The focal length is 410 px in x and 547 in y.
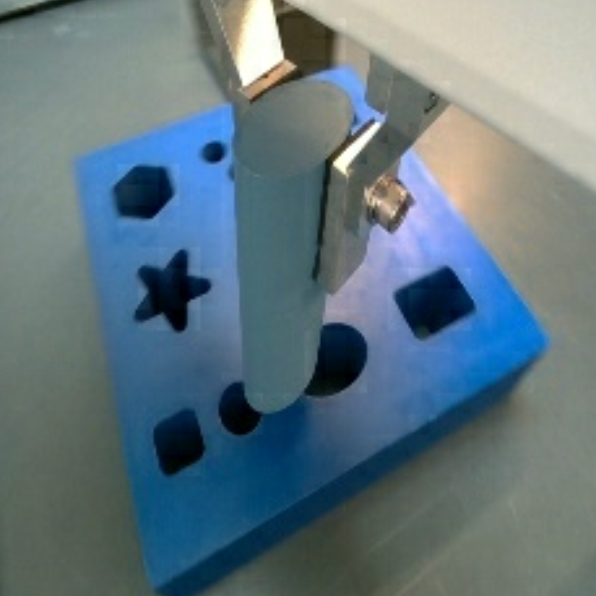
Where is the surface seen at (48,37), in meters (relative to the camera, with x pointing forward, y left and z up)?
(0.449, 0.283, 0.222)

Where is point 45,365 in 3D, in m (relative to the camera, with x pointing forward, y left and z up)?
(0.267, 0.173, -0.035)

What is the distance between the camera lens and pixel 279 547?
22.5cm

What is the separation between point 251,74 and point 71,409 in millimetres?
211

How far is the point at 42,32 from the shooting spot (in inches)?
17.85

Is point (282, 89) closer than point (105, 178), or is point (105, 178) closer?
point (282, 89)

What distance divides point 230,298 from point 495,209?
0.24 meters

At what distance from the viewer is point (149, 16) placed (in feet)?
1.56

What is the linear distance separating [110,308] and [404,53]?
0.20 metres

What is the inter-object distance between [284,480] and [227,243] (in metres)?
0.12

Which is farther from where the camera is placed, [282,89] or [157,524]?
[157,524]

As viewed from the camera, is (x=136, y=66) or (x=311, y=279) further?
(x=136, y=66)

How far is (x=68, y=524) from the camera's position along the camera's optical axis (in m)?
0.22

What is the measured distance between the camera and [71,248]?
314 millimetres

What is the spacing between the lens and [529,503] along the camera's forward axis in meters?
0.24

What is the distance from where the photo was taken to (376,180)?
0.367ft

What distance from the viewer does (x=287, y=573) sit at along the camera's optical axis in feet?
0.72

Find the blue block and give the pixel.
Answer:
[446,383]
